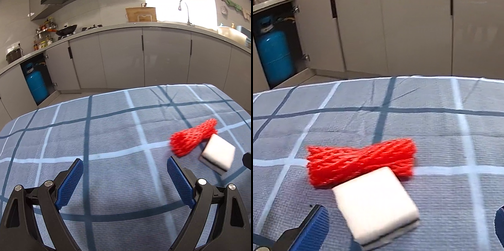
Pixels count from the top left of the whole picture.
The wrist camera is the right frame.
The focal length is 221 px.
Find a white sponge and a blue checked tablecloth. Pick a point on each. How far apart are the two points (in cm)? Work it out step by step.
White sponge: at (376, 208), depth ≈ 16.5 cm
Blue checked tablecloth: at (482, 135), depth ≈ 25.9 cm
Gap across the image ≈ 12.9 cm
Depth gap = 25.9 − 16.5 = 9.4 cm
Distance = √(gap across the image² + depth gap²) = √(12.9² + 9.4²) = 16.0 cm
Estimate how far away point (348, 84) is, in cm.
37.4
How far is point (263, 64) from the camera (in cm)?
139.7
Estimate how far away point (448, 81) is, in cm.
36.0
